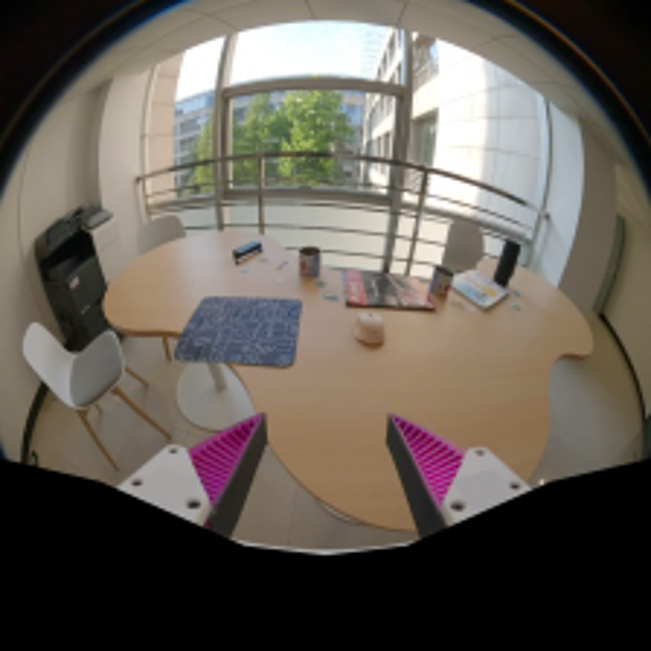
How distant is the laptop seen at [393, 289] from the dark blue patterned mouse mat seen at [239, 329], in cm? 48.5 cm.
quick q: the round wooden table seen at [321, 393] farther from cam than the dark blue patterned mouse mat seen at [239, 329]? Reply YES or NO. NO.
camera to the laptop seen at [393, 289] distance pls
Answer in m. 0.790 m.
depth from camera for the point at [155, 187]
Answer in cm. 183.8 cm.
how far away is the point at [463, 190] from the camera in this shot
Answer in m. 1.683 m.
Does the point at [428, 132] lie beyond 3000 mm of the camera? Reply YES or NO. NO.
